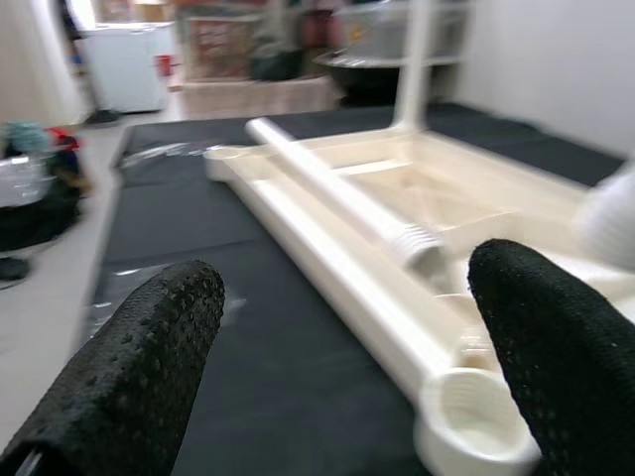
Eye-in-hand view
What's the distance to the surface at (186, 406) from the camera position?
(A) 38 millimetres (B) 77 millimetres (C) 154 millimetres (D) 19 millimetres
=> B
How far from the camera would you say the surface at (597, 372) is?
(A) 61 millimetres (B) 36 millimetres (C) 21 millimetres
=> A
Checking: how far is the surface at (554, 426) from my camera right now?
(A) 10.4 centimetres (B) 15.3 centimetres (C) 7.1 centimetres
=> C
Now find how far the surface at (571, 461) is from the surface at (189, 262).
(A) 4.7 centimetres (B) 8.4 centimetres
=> B
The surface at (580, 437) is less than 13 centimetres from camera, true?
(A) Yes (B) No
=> A
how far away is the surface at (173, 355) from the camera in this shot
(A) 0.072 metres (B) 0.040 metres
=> A
